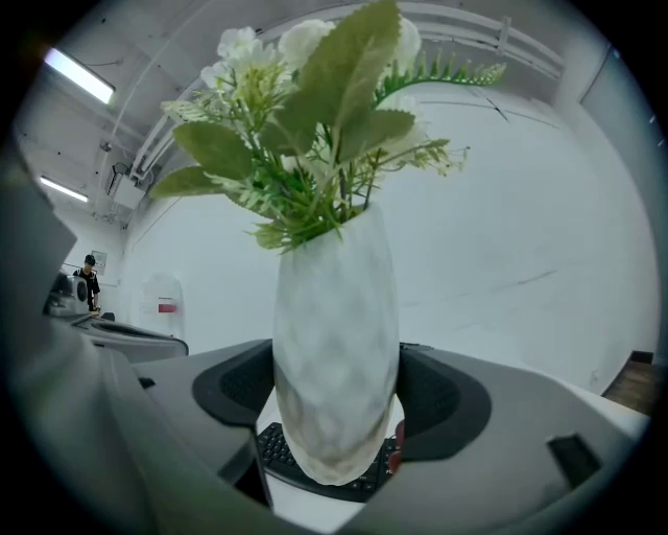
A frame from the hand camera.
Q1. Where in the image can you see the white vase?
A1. (334,366)

